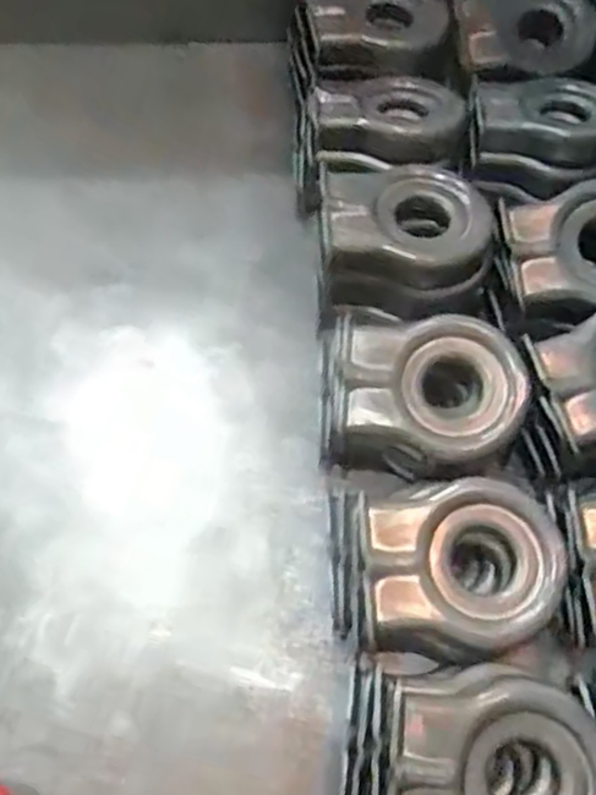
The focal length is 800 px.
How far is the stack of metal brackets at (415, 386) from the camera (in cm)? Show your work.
Endpoints: (325, 395), (532, 395)
Physical size ≈ 14.2 cm
Size in pixels = 532 - 325 = 207 px
Distance = focal length * physical size / size in pixels = 800 * 14.2 / 207 = 54.9 cm
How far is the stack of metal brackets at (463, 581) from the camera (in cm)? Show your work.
Endpoints: (334, 569), (567, 569)
Physical size ≈ 14.4 cm
Size in pixels = 567 - 334 = 233 px
Distance = focal length * physical size / size in pixels = 800 * 14.4 / 233 = 49.4 cm
